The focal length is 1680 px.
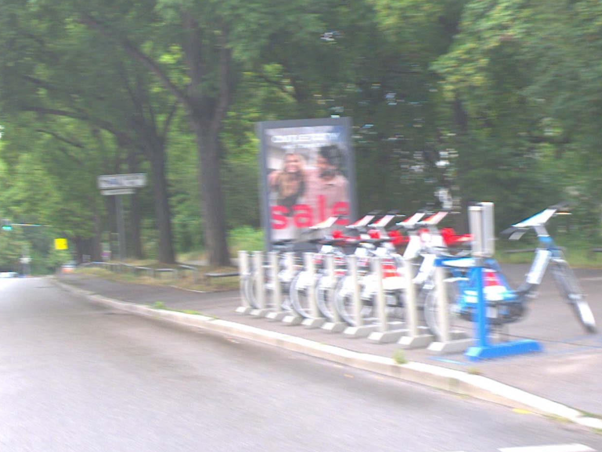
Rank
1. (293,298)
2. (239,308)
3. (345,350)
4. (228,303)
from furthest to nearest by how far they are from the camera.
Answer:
(228,303) > (239,308) > (293,298) > (345,350)

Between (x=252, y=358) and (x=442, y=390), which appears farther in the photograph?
(x=252, y=358)

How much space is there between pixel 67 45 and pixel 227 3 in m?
21.2

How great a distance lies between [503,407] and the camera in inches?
457

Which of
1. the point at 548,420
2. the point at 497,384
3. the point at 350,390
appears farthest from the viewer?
the point at 350,390

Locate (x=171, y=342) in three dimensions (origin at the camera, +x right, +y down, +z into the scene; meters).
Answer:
(-1.51, 1.34, 19.48)

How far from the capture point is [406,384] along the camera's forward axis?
44.0ft

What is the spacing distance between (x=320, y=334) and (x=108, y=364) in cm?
226

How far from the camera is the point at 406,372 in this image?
13633mm

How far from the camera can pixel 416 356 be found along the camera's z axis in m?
13.8

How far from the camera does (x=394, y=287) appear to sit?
15589mm

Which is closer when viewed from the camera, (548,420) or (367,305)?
(548,420)

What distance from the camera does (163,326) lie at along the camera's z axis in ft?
73.3

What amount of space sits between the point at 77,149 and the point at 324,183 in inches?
1689

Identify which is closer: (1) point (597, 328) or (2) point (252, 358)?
(1) point (597, 328)

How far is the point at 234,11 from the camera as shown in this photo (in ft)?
85.8

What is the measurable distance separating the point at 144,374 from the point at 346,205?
10.3 meters

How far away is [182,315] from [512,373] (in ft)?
37.0

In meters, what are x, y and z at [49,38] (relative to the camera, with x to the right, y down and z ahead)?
(-7.15, -5.27, 47.67)

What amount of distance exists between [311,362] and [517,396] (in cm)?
416

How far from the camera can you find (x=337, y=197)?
25116mm

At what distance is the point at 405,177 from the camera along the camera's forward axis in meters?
44.4

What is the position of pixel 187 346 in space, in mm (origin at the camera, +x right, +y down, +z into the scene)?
(-1233, 1291, 18145)
